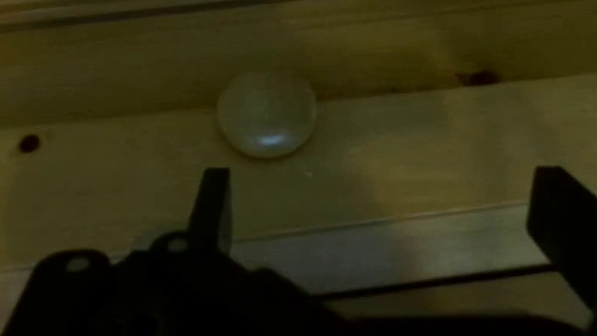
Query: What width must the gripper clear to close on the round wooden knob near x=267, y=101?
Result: Approximately 4.3cm
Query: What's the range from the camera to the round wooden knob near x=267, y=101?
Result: Approximately 24.5cm
